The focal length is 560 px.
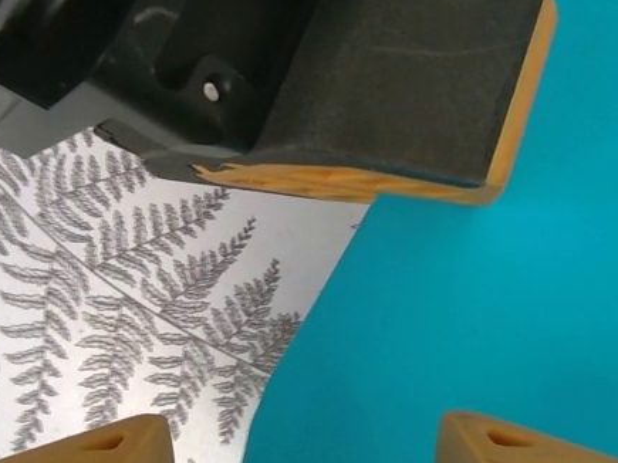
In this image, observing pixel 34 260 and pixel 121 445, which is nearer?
pixel 121 445

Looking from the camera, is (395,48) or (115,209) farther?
(115,209)

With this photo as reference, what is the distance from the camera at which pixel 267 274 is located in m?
0.147

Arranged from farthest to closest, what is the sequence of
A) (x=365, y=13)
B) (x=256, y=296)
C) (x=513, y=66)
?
1. (x=256, y=296)
2. (x=513, y=66)
3. (x=365, y=13)

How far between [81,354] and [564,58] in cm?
14.5

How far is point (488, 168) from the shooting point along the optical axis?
0.280 feet

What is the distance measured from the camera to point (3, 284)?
15.8 cm

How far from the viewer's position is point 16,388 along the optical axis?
0.152 metres

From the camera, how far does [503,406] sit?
0.415ft

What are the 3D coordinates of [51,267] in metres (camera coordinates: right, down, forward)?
(-0.073, 0.010, 0.157)

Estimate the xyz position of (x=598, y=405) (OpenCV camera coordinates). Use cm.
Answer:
(6.4, 3.9, 12.4)

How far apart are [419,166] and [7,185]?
0.136m

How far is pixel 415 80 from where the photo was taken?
0.240ft

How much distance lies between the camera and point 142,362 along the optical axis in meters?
0.148

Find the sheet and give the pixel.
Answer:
(556, 296)

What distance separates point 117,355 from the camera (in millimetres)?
150

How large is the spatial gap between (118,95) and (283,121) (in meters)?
0.020
